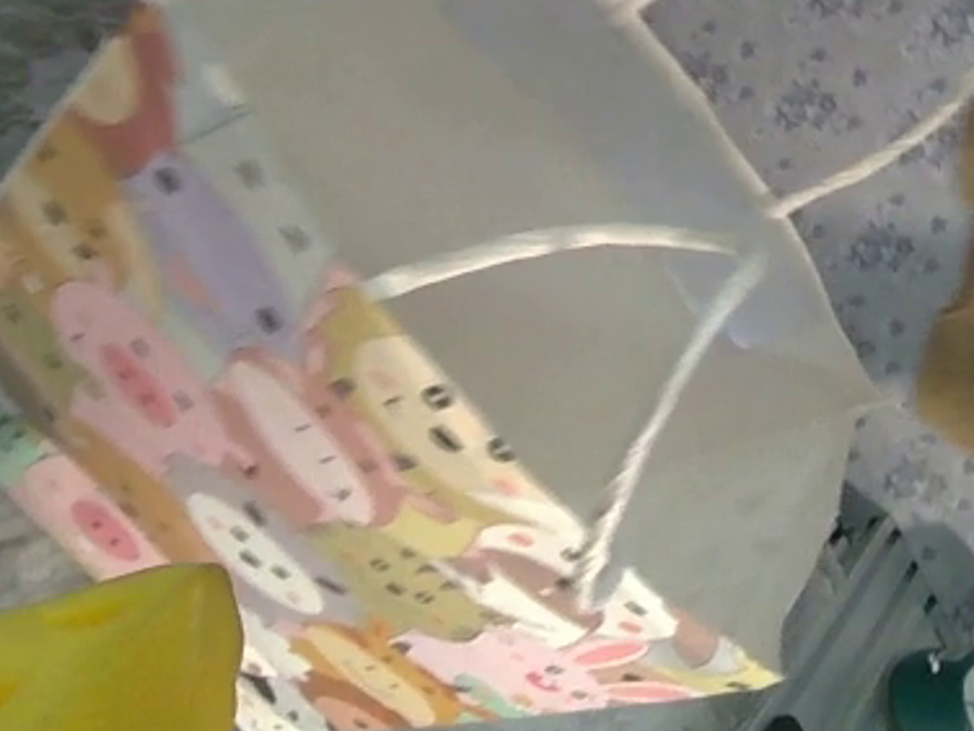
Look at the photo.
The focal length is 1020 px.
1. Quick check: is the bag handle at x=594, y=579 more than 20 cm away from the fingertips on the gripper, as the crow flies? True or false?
False.
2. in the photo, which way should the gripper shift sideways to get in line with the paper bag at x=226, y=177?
Left.
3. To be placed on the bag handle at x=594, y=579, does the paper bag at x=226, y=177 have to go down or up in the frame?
Down.
